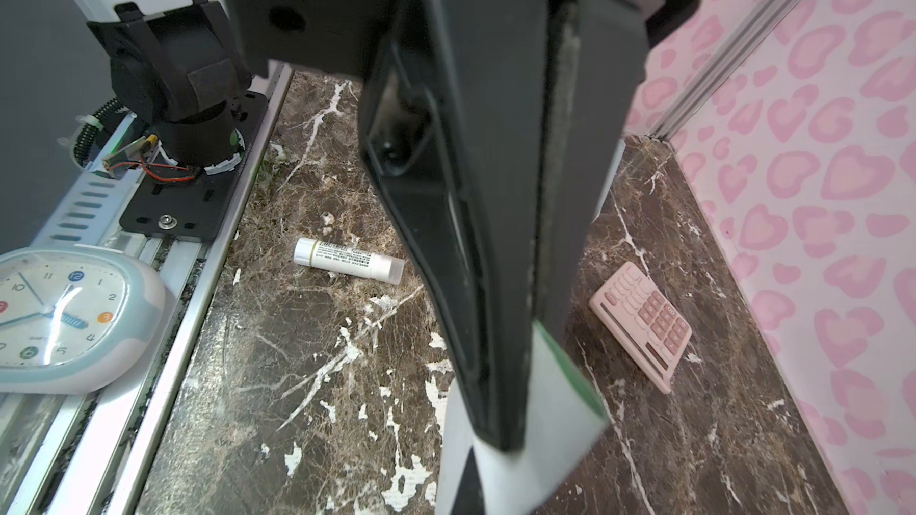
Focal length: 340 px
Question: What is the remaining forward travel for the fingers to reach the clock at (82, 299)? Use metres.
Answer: Approximately 0.143 m.

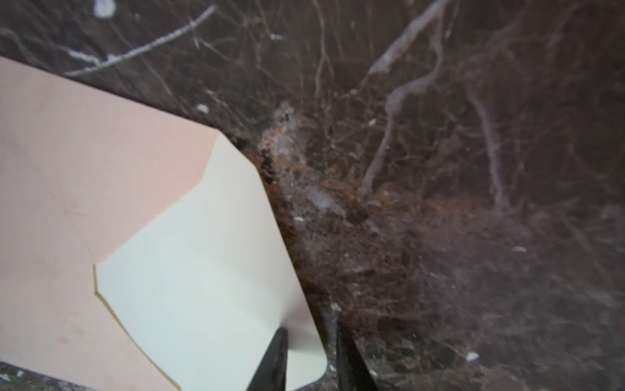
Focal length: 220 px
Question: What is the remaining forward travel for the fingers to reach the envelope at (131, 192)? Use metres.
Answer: Approximately 0.017 m.

